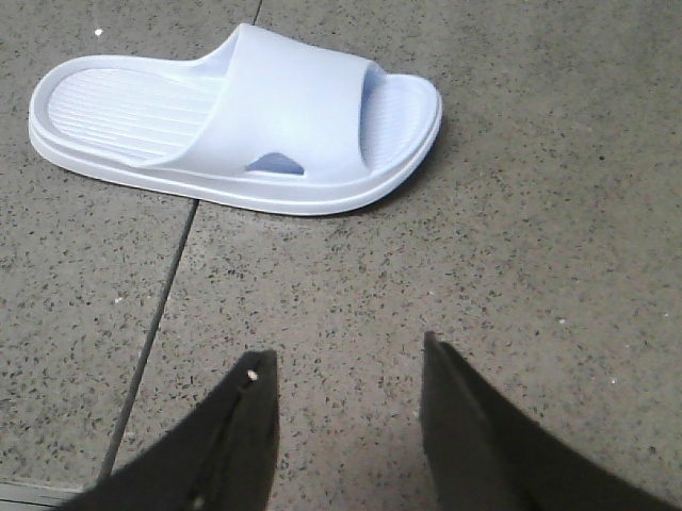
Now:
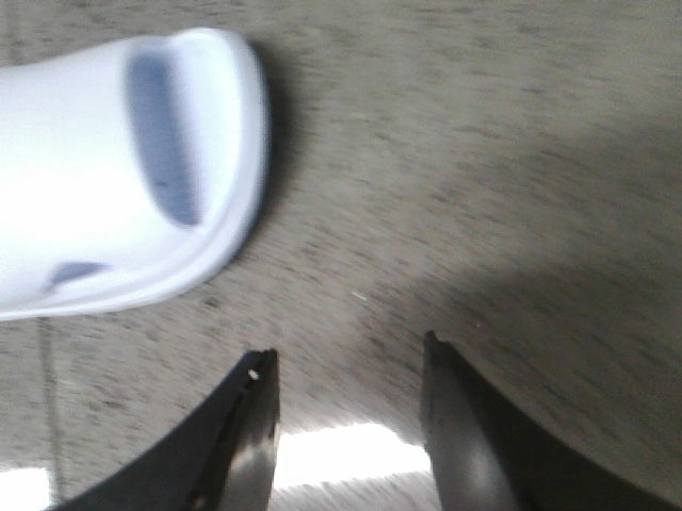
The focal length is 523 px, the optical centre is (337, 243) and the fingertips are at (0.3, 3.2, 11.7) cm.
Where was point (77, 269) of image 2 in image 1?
[278, 162]
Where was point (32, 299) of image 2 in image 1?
[226, 170]
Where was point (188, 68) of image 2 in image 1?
[391, 93]
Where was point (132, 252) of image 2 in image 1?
[324, 165]
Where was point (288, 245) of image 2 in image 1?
[410, 215]
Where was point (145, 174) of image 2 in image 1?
[358, 125]
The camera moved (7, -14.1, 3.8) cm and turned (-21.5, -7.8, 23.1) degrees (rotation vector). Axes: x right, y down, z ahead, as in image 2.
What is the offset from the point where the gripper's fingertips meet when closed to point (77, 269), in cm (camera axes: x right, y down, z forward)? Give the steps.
In image 1: (278, 162)
Lens distortion: small
With the camera's turn undone = (278, 162) rotated by (21.5, 7.8, -23.1) degrees = (272, -34)
Shift in y = -34 − 269 = -303 px
Pixels from centre = -34 − 243 = -277 px
Depth = (focal length × move down − pixels from centre × move ahead) / shift = (523 × (-14.1) − (-277) × 3.8) / (-303) = (-7374.3 − (-1052.6)) / (-303) = -6321.7 / (-303) = 20.9 cm
Right of the camera = (x − centre x) × depth / focal length = (77 − 337) × 20.9 / 523 = -10.4 cm
Down from the camera = (y − centre y) × depth / focal length = (269 − 243) × 20.9 / 523 = 1.0 cm
From the fingertips = (right, down, depth) − fingertips = (-10.4, 1.0, 20.9) − (0.3, 3.2, 11.7) = (-10.7, -2.2, 9.2) cm
Is that point where the fingertips would close? no
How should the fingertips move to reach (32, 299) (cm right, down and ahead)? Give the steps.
In image 1: (226, 170)
Lens distortion: small
With the camera's turn undone = (226, 170) rotated by (21.5, 7.8, -23.1) degrees = (226, 1)
Shift in y = 1 − 299 = -298 px
Pixels from centre = 1 − 243 = -242 px
Depth = (focal length × move down − pixels from centre × move ahead) / shift = (523 × (-14.1) − (-242) × 3.8) / (-298) = (-7374.3 − (-919.6)) / (-298) = -6454.7 / (-298) = 21.7 cm
Right of the camera = (x − centre x) × depth / focal length = (32 − 337) × 21.7 / 523 = -12.7 cm
Down from the camera = (y − centre y) × depth / focal length = (299 − 243) × 21.7 / 523 = 2.3 cm
From the fingertips = (right, down, depth) − fingertips = (-12.7, 2.3, 21.7) − (0.3, 3.2, 11.7) = (-13.0, -0.9, 10.0) cm
Is that point where the fingertips would close? no
